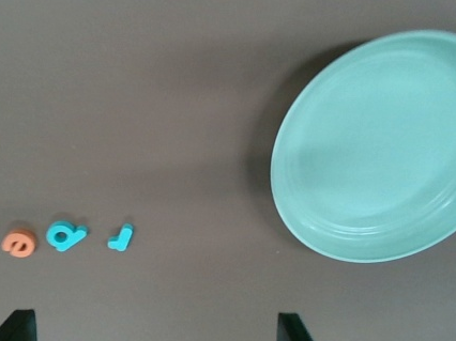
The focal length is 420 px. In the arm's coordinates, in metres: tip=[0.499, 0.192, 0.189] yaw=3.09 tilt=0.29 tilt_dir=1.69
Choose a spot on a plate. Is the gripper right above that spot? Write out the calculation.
Plate: pixel (394, 143)
Where the gripper would land: (160, 153)
Error right in the image: about 0.196 m
Error up in the image: about 0.004 m
Image right, in the arm's axes = (cos(yaw), sin(yaw)) = (cos(3.09), sin(3.09)) = (-0.999, 0.052)
Image up, in the arm's axes = (-sin(yaw), cos(yaw)) = (-0.052, -0.999)
Move = error right * image right + error up * image up = 0.196 * (-0.999, 0.052) + 0.004 * (-0.052, -0.999) = (-0.196, 0.006) m
New position = tip + move = (0.499, 0.192) + (-0.196, 0.006) = (0.303, 0.198) m
Length of the move = sqrt((-0.196)^2 + 0.006^2) = 0.196 m
Lined up (within 0.02 m)? 0.196 >= 0.02, so no
